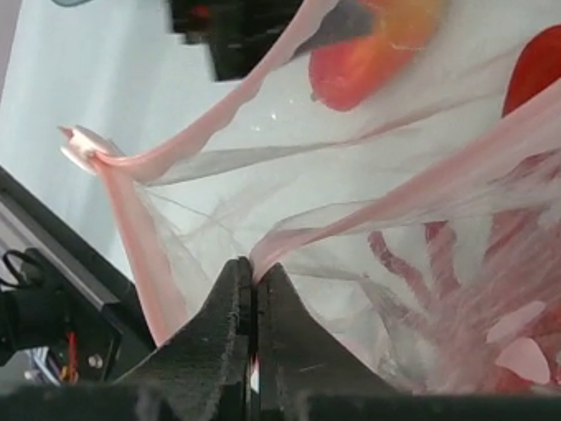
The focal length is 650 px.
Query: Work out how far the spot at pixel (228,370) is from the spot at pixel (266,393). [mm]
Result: ~8 millimeters
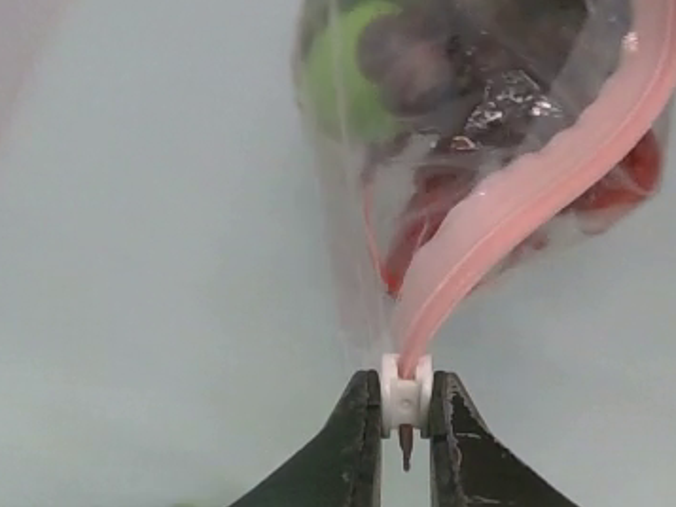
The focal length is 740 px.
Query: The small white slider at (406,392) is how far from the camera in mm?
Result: ~131 millimeters
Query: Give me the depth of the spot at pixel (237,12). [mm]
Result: ~518 millimeters
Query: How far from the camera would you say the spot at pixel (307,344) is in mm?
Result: ~429 millimeters
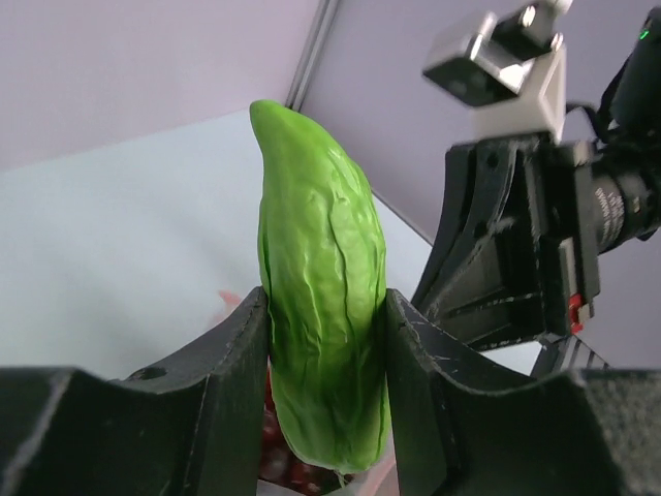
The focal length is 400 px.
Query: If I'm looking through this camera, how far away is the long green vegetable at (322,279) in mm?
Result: ~127 millimeters
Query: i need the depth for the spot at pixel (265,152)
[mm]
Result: ~137 millimeters
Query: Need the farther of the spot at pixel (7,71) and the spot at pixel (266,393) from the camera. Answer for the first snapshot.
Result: the spot at pixel (7,71)
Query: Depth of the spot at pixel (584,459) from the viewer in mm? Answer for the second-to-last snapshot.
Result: ~354 millimeters
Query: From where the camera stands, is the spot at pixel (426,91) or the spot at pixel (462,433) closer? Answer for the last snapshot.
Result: the spot at pixel (462,433)
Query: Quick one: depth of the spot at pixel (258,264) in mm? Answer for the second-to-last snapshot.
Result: ~457 millimeters
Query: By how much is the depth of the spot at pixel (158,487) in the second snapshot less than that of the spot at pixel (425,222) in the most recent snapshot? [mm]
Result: 391 millimeters
